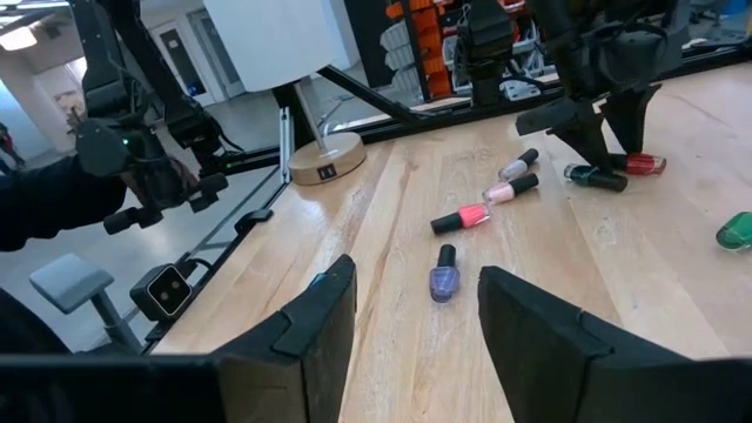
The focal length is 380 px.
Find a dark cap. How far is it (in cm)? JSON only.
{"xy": [448, 223], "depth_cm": 40.0}
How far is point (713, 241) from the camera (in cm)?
29.0
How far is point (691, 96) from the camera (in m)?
0.509
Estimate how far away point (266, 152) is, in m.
0.825
